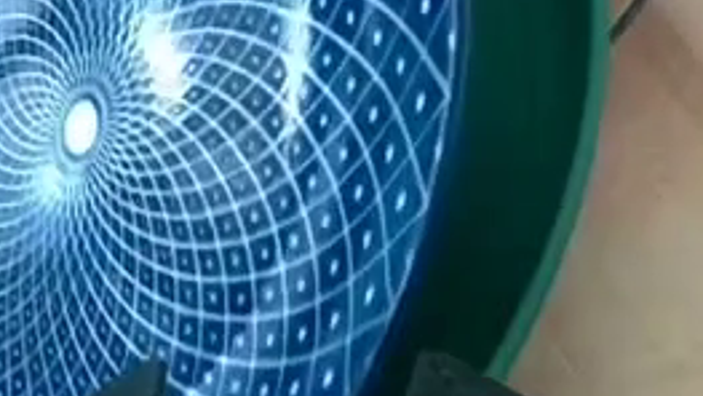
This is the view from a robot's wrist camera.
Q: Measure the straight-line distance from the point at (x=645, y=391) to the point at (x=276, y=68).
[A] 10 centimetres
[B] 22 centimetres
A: [A]
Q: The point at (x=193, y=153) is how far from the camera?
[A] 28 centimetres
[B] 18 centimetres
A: [B]
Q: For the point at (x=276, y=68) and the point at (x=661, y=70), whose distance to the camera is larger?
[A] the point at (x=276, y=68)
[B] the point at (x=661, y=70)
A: [B]
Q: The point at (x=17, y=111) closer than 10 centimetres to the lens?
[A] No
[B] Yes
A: [A]
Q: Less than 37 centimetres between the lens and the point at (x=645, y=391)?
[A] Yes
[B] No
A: [A]
